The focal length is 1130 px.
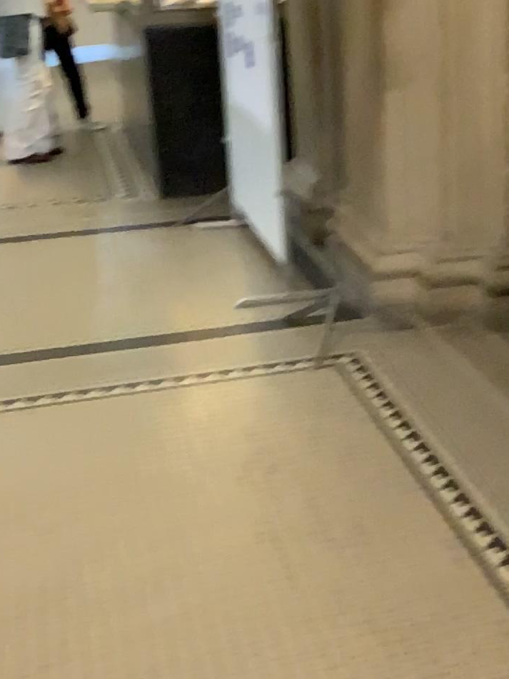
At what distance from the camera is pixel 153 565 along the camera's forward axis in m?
2.80

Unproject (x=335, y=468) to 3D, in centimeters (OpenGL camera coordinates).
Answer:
(23, -37, -322)

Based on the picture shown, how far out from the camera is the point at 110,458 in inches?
133

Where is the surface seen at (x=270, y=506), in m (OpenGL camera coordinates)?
(0.05, -0.45, -3.04)

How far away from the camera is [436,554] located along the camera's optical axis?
2.75 meters

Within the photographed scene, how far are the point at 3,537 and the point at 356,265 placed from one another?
1.99 meters

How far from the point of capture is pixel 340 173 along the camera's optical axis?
4694mm

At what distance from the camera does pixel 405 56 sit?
13.6 feet

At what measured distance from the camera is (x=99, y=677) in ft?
7.86

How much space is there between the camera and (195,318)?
4426mm

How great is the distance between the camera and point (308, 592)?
2.64m

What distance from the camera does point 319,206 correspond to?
4.68 m

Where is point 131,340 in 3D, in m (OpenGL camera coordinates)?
(-0.46, 0.00, -4.26)
